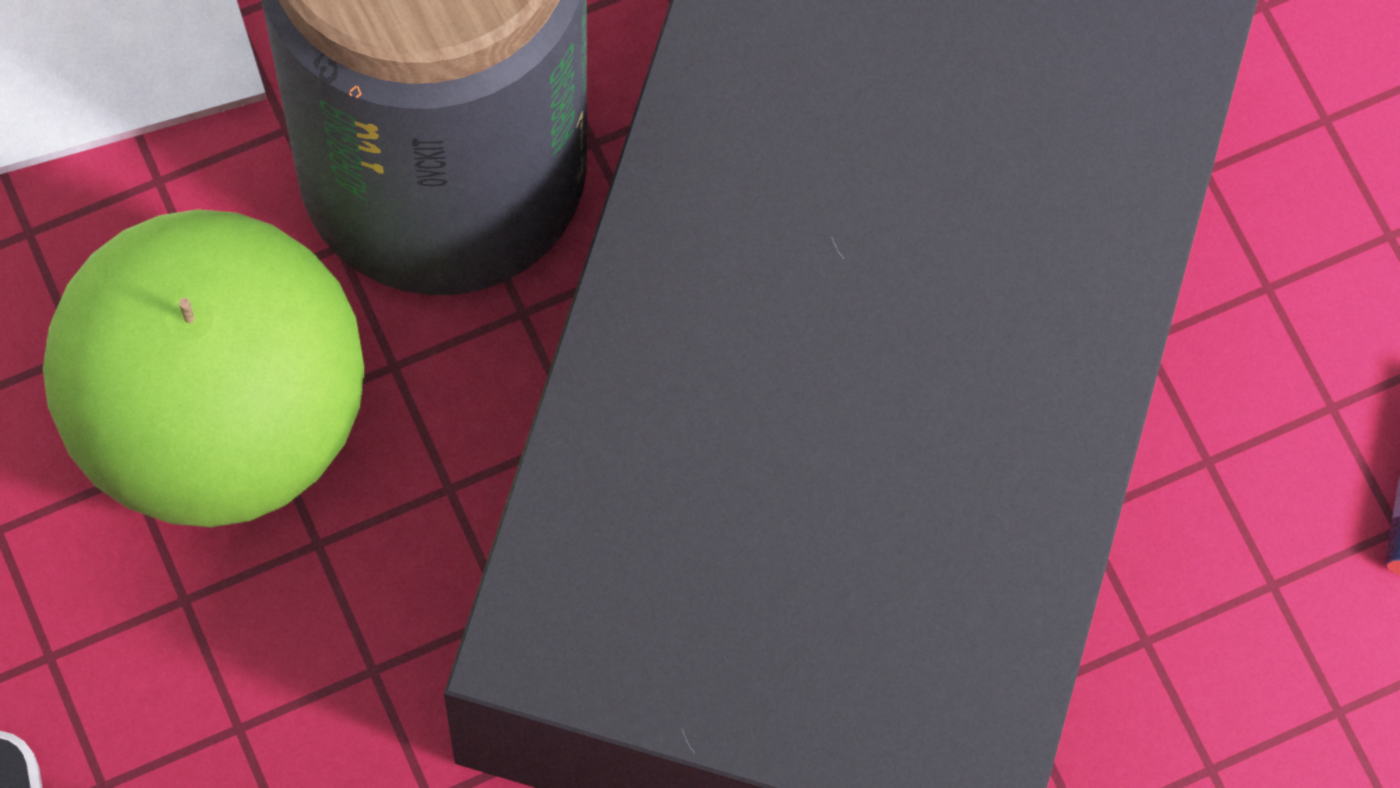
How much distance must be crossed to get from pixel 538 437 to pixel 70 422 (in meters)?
0.112

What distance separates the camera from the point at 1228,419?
90.7 cm

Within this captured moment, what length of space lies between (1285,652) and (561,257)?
206mm

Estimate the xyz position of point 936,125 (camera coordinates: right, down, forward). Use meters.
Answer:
(0.056, -0.063, 0.855)

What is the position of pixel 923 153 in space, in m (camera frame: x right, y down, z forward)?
(0.053, -0.057, 0.852)

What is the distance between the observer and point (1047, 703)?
81.0 cm

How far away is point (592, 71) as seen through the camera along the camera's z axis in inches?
36.75

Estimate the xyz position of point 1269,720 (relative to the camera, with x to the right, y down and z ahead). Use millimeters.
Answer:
(139, 80, 882)

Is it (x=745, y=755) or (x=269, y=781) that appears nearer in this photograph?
(x=745, y=755)

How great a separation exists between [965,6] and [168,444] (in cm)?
21.6

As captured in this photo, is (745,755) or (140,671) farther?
(140,671)

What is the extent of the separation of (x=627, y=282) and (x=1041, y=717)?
13.9 centimetres

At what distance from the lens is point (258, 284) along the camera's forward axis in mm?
841

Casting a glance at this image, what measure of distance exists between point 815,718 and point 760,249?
0.113 metres

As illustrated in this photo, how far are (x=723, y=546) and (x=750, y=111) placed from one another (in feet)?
0.352

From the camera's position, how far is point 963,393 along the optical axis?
0.833 meters

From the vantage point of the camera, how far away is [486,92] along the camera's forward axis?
79.7 cm

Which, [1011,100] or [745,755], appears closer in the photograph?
[745,755]

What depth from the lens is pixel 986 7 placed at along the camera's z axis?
0.865 m

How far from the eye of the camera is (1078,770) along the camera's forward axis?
2.877 ft

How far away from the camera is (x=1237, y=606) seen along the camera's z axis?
0.892m
